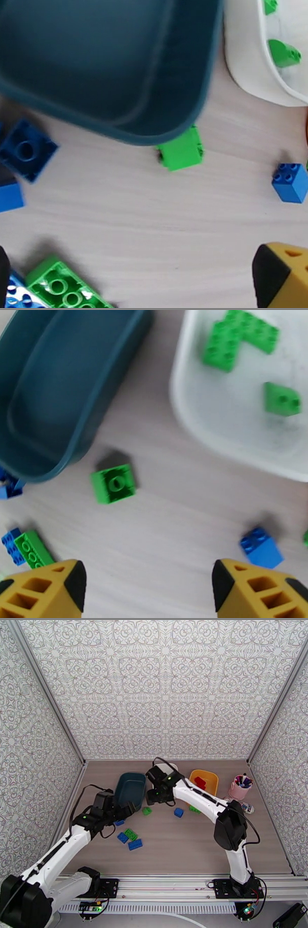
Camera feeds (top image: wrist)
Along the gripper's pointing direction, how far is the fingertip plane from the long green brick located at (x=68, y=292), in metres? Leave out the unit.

0.050

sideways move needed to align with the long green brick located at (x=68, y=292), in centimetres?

left by 3.9

